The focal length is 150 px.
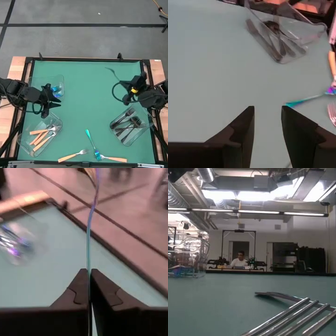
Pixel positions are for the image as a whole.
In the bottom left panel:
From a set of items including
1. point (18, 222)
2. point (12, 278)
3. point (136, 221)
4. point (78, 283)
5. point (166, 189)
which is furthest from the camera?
point (166, 189)

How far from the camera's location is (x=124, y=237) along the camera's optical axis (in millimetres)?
2005

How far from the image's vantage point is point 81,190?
9.049 ft

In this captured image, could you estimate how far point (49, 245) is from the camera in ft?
1.993

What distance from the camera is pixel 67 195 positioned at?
2561mm

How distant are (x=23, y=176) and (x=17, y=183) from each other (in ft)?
0.993

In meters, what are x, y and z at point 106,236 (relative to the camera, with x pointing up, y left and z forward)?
(0.195, -0.281, 1.977)

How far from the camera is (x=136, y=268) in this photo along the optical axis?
563mm

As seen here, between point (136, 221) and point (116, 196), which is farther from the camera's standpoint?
point (116, 196)

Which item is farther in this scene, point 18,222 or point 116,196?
point 116,196

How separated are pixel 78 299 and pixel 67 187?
3001mm

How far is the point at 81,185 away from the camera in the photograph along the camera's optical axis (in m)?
2.907

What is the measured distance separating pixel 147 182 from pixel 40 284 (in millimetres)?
3551

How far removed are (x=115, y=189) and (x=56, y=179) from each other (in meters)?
1.171

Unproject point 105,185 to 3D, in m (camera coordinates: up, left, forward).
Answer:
(1.286, -0.410, 2.978)

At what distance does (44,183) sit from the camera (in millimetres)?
2776

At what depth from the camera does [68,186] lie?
2.810m

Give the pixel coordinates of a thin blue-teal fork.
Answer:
(88,238)
